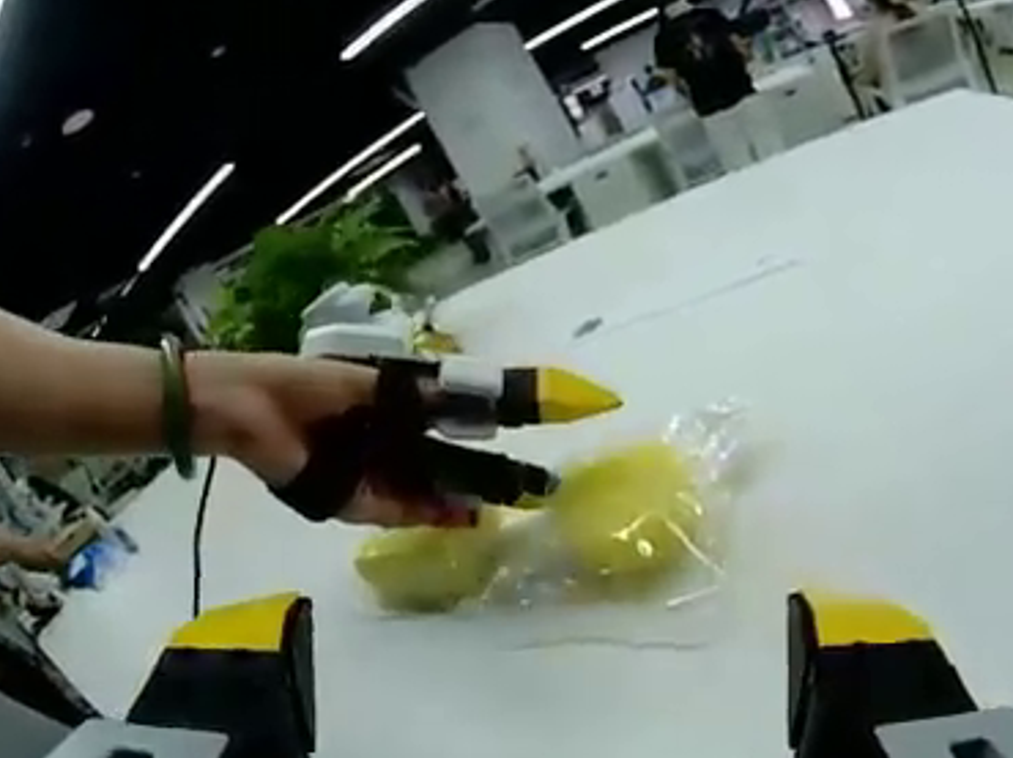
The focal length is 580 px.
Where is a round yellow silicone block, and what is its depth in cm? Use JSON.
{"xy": [628, 510], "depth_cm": 27.8}
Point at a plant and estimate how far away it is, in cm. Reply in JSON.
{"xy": [360, 247], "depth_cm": 88.9}
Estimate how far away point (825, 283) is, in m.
0.464
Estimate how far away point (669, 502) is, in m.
0.270
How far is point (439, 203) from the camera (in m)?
5.277
